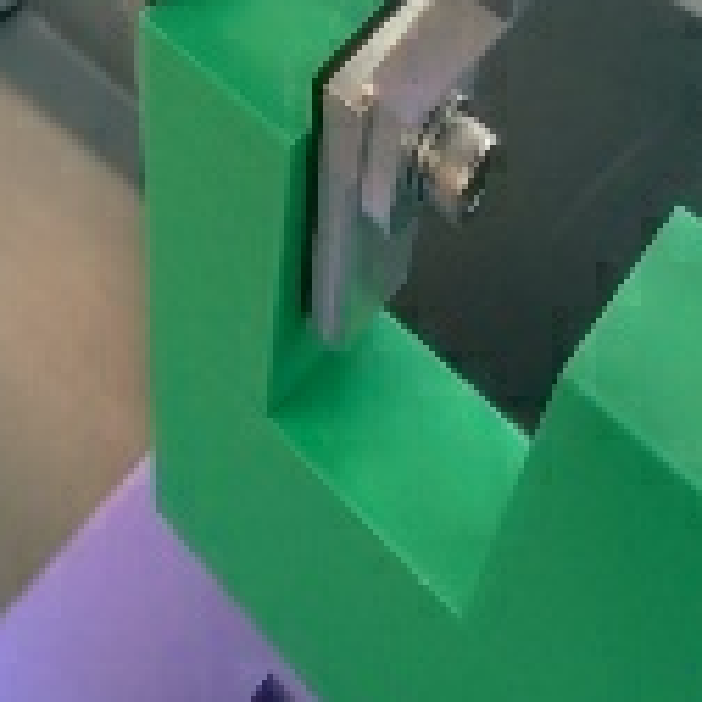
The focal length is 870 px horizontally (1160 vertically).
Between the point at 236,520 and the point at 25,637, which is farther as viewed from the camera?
the point at 25,637

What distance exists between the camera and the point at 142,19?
0.407 ft

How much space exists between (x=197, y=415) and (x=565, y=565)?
73mm

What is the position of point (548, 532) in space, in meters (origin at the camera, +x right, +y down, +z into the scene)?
(0.026, 0.018, 0.118)

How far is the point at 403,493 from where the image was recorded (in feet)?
0.479

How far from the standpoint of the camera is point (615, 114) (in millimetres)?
324

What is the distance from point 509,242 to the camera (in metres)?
0.364

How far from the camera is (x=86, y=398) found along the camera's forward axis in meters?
0.336

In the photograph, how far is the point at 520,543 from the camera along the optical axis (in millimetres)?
123

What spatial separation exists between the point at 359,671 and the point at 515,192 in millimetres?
220

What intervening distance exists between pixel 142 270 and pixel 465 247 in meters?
0.139

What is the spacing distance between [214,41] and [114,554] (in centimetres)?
15.4

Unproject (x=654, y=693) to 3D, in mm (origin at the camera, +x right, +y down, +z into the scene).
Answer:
(39, 33, 117)

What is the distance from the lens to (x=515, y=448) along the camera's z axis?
15.3cm

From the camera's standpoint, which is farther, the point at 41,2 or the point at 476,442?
the point at 41,2

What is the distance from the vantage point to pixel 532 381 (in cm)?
37.5

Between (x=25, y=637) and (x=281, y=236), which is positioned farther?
(x=25, y=637)

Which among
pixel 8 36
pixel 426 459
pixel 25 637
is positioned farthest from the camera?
pixel 8 36

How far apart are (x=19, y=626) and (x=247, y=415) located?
11.6 cm

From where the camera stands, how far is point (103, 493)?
316 mm

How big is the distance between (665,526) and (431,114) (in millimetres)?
45

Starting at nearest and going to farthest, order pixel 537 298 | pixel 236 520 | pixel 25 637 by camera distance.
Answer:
pixel 236 520 < pixel 25 637 < pixel 537 298

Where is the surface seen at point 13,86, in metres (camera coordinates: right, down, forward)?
(-0.169, -0.100, 0.421)
